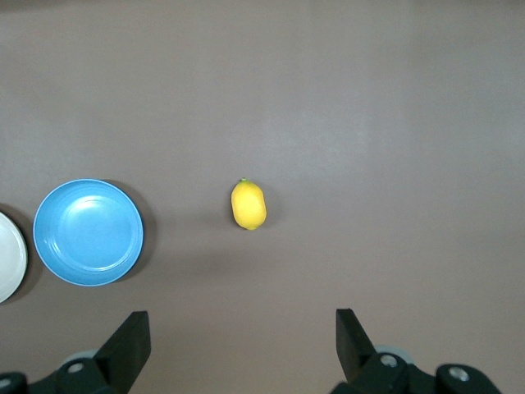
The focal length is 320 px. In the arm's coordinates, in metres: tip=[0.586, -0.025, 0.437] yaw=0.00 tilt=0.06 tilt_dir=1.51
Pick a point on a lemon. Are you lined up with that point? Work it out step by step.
Lemon: pixel (248, 207)
Where the gripper would land: (255, 220)
Error right in the picture ≈ -0.011 m
Error up in the picture ≈ 0.023 m
Picture right, in the arm's axes = (cos(yaw), sin(yaw)) = (cos(0.00), sin(0.00)) = (1.000, 0.000)
Picture up, in the arm's axes = (-sin(yaw), cos(yaw)) = (0.000, 1.000)
Move = error right × picture right + error up × picture up = -0.011 × (1.000, 0.000) + 0.023 × (0.000, 1.000) = (-0.011, 0.023) m
New position = tip + move = (0.586, -0.025) + (-0.011, 0.023) = (0.575, -0.002) m
Length of the move = √((-0.011)² + 0.023²) = 0.025 m
Lined up (within 0.02 m)? 0.025 ≥ 0.02, so no
